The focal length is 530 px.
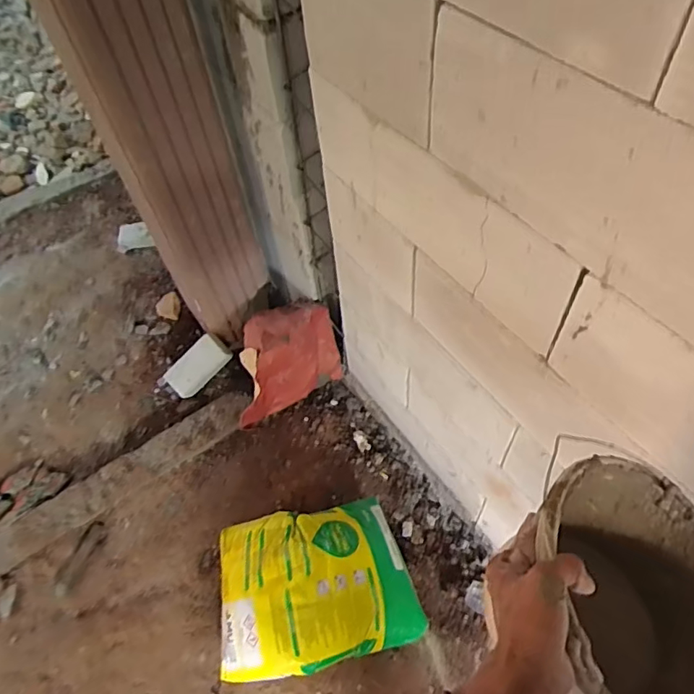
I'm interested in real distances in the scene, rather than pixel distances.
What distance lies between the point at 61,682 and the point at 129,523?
40.1 cm

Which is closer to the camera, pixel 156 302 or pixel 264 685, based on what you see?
pixel 264 685

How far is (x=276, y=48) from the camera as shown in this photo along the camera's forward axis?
3.392ft

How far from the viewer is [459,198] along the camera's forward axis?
2.479 feet

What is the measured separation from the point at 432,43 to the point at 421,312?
20.67 inches

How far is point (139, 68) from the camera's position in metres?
1.104

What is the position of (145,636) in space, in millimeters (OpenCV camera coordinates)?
(-507, 729, 1345)

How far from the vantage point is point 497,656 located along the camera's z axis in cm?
39.8

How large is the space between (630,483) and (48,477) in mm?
1651

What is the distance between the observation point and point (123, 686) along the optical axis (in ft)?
4.236

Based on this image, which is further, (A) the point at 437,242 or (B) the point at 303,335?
(B) the point at 303,335

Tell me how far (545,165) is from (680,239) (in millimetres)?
162

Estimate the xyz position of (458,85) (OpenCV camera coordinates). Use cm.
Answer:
(13.4, -31.4, 64.1)

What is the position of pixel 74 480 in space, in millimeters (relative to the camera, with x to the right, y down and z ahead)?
(-829, 405, 1623)

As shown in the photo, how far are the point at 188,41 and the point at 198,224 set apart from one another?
46.1cm

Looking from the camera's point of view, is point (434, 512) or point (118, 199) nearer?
point (434, 512)

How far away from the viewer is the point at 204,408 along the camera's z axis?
1.766 metres

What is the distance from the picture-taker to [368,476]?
163.5 cm

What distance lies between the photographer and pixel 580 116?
517mm

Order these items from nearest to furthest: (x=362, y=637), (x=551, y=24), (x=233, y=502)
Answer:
(x=551, y=24) → (x=362, y=637) → (x=233, y=502)

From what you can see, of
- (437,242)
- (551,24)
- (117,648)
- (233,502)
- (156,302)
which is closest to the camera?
(551,24)

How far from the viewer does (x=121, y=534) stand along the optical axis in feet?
5.087

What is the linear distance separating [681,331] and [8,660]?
169.7cm
